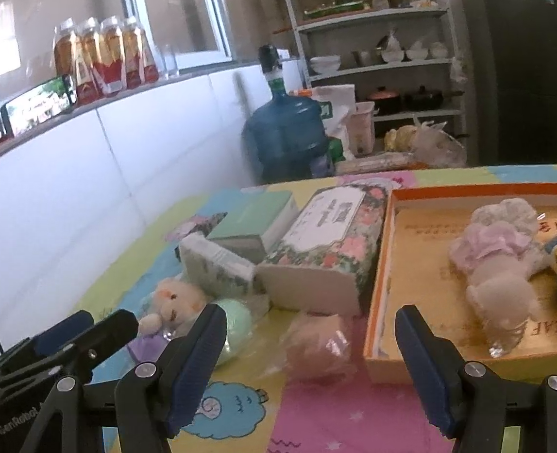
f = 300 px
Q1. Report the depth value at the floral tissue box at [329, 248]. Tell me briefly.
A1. Looks like 23 centimeters.

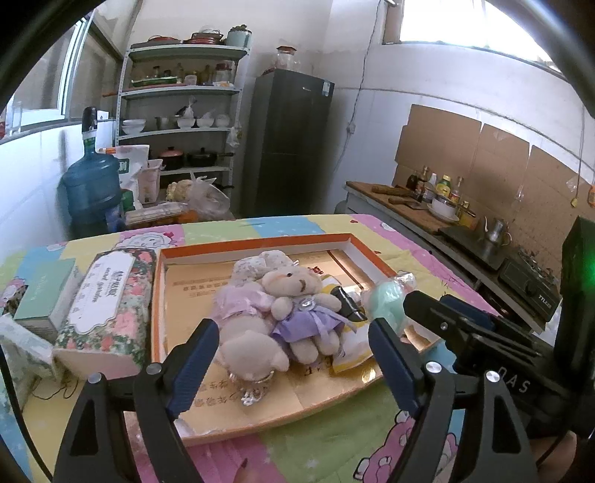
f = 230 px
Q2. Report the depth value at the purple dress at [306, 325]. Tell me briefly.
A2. Looks like 18 centimeters.

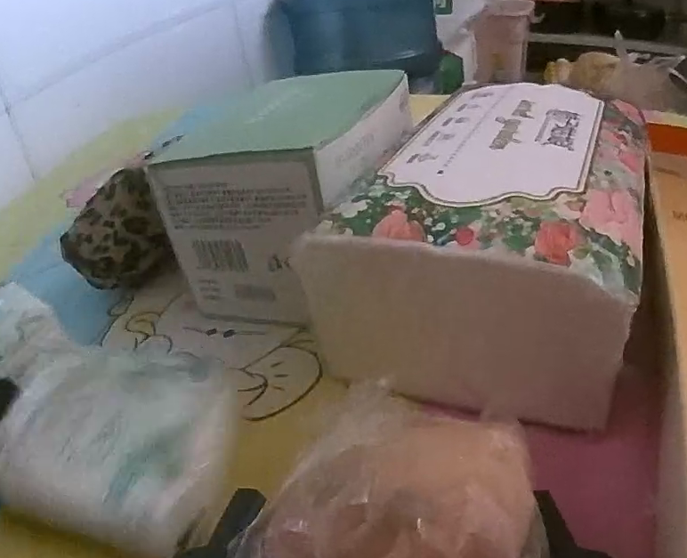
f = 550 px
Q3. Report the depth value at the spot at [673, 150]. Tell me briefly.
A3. Looks like 22 centimeters.

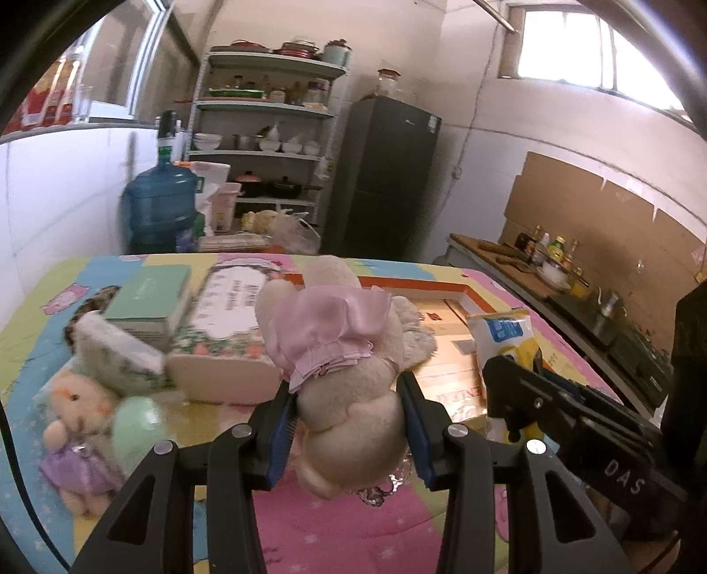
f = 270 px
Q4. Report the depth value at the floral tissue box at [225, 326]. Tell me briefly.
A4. Looks like 18 centimeters.

